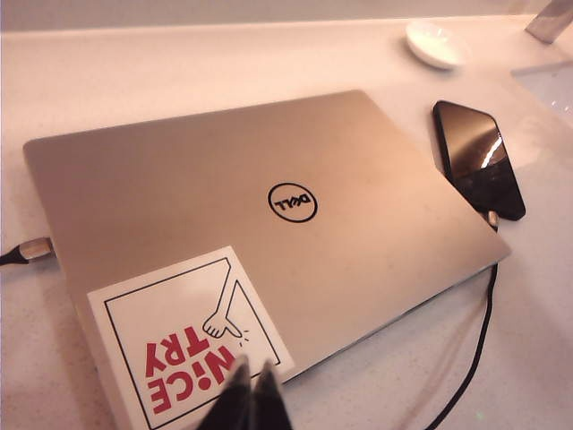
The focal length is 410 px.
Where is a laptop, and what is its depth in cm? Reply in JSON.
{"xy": [345, 227], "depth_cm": 31.5}
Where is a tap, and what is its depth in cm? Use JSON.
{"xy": [556, 17], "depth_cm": 72.0}
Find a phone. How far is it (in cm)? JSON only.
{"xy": [478, 169], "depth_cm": 43.0}
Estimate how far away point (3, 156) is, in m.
0.298
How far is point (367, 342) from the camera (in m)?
0.284
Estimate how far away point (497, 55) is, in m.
0.655
